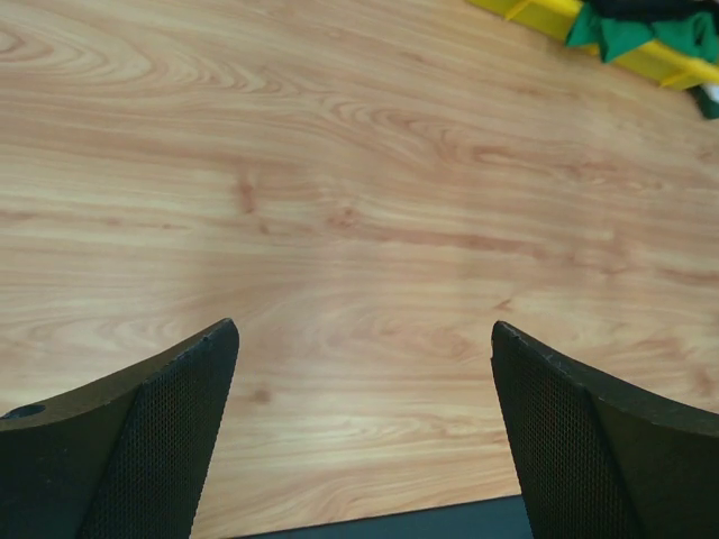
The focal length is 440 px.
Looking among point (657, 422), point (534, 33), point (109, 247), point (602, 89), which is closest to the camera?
point (657, 422)

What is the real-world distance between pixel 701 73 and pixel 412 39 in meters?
0.355

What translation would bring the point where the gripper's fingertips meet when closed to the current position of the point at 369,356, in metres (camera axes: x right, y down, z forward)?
(0.003, 0.057, 0.256)

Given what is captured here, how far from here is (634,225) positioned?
0.543 m

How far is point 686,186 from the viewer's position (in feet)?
1.916

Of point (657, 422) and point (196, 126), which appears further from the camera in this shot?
point (196, 126)

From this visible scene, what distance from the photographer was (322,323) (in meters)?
0.389

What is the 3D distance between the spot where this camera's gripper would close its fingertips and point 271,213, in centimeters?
25.0

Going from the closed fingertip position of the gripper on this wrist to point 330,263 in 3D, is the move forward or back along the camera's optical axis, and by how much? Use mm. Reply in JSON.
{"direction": "forward", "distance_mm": 244}

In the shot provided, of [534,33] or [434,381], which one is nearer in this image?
[434,381]

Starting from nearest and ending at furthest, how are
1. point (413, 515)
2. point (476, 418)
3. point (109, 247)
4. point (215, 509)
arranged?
1. point (109, 247)
2. point (215, 509)
3. point (413, 515)
4. point (476, 418)

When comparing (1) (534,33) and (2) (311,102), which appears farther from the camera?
(1) (534,33)

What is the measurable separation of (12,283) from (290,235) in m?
0.202

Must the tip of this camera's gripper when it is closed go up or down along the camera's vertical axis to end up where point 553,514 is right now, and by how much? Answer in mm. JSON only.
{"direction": "down", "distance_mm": 35}

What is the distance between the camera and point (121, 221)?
0.331 metres

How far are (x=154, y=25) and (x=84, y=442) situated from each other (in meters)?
0.375

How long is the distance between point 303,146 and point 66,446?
13.81 inches

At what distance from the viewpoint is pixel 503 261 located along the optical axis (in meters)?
0.466

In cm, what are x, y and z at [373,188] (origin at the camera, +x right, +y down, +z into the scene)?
(0.6, -7.9, 41.1)

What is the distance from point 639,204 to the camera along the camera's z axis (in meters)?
0.548

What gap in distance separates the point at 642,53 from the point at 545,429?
545 mm

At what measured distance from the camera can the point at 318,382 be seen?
1.270 ft

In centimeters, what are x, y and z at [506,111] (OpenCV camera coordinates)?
(15.0, -17.4, 47.2)

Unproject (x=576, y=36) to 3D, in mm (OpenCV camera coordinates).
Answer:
(214, -241, 442)

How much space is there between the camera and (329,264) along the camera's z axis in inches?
15.47

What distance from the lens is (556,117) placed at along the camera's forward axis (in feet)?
1.637

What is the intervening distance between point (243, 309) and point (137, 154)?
0.146 m
